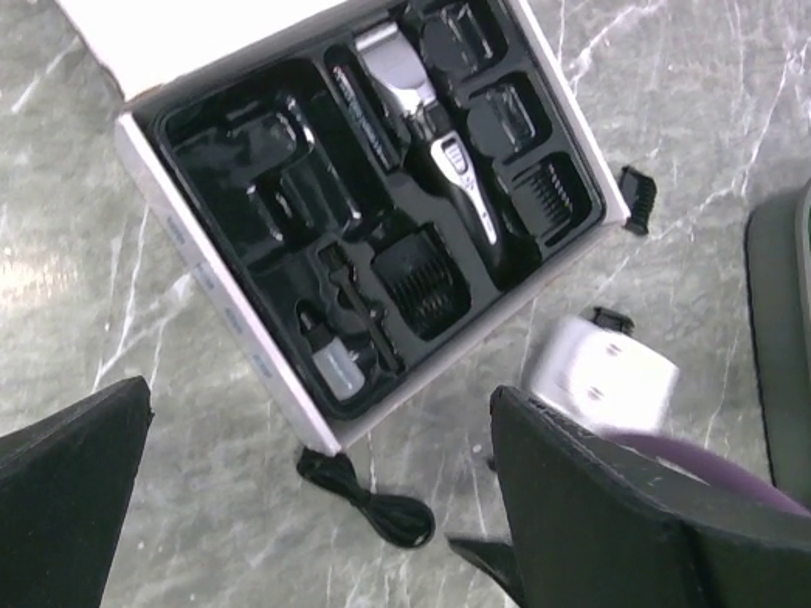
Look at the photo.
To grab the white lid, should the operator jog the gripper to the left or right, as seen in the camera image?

left

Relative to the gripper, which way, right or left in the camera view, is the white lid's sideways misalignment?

left

